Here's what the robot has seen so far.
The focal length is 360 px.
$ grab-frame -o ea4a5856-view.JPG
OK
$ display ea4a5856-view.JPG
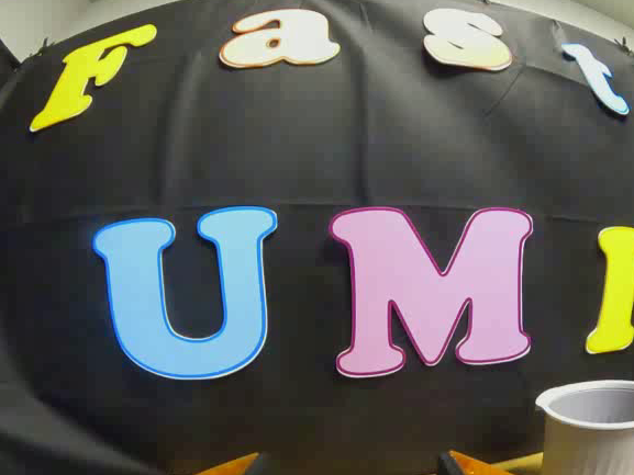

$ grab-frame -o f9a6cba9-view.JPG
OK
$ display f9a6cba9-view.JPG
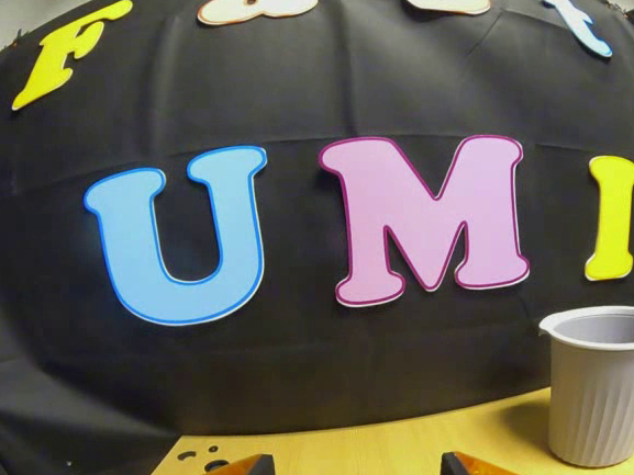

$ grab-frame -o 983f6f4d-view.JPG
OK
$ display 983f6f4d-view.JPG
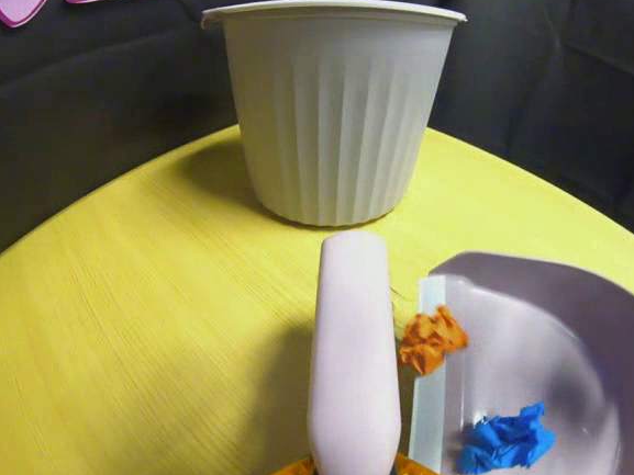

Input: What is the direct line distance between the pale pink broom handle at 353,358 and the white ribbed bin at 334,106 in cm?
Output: roughly 22.0 cm
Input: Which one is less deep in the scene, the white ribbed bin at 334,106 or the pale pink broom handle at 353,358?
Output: the pale pink broom handle
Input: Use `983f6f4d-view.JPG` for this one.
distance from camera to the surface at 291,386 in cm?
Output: roughly 23.2 cm
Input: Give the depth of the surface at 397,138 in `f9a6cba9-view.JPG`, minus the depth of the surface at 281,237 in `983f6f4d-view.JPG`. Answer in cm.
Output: 11.7 cm
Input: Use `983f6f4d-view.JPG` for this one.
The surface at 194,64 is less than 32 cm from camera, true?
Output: no
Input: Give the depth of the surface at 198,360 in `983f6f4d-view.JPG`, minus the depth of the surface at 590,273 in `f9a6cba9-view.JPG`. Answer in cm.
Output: -23.0 cm
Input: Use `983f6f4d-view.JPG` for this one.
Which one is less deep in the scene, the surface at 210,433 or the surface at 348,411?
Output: the surface at 348,411
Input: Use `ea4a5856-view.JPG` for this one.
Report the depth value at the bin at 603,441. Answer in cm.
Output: roughly 23.8 cm
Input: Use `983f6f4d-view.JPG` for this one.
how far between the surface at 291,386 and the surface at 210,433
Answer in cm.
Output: roughly 7.4 cm
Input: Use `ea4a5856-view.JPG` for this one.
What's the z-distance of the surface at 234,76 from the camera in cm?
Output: roughly 56.1 cm
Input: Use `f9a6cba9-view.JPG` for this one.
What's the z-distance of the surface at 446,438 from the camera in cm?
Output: roughly 49.0 cm
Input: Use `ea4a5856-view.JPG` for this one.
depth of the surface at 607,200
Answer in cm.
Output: roughly 46.0 cm
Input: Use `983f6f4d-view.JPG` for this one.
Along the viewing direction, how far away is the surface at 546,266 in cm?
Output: roughly 20.4 cm
